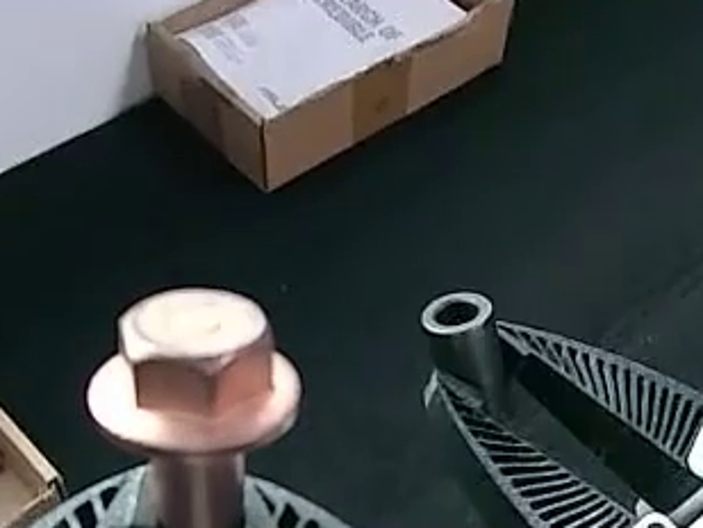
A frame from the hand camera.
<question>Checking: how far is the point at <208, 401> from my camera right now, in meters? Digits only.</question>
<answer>0.106</answer>
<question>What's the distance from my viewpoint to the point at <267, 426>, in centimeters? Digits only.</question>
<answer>10.7</answer>
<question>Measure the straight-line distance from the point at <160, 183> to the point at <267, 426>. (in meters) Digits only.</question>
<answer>0.531</answer>
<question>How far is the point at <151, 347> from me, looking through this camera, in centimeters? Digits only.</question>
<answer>10.6</answer>
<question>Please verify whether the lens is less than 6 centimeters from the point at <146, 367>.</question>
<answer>no</answer>
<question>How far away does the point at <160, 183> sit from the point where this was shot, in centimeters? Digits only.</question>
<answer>62.3</answer>
